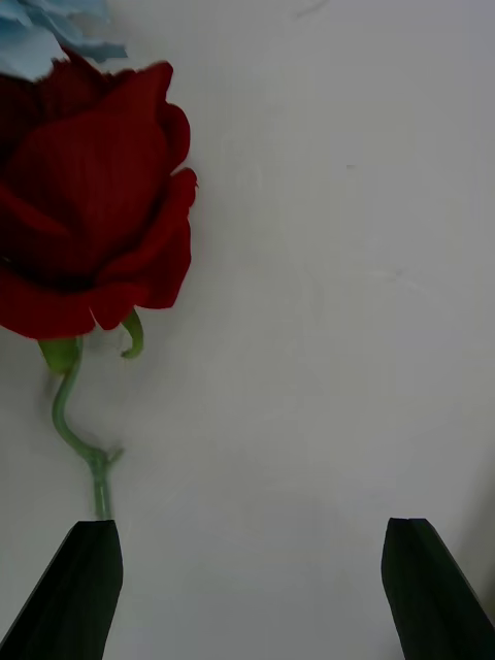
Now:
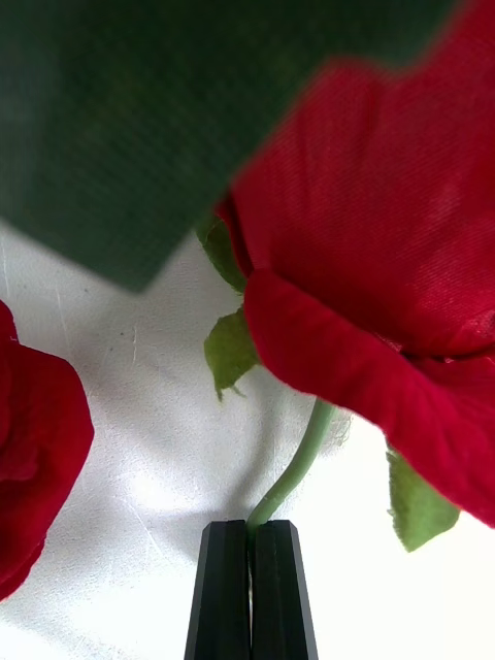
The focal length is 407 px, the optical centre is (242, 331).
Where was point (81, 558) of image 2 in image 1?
out of view
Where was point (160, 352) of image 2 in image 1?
out of view
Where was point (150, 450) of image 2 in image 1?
out of view
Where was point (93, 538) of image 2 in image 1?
out of view
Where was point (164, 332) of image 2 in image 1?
out of view
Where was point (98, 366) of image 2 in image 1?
out of view
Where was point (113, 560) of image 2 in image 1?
out of view
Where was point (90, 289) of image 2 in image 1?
out of view
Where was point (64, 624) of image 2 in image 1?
out of view
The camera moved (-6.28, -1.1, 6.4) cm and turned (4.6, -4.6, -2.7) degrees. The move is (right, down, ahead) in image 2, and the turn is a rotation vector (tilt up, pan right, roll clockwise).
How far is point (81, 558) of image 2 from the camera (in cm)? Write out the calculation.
Same point in image 1: out of view, so can't triangulate
Depth by eye ≈ 9.7 cm
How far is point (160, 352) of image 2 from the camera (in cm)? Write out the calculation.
Same point in image 1: out of view, so can't triangulate
Depth by eye ≈ 9.4 cm
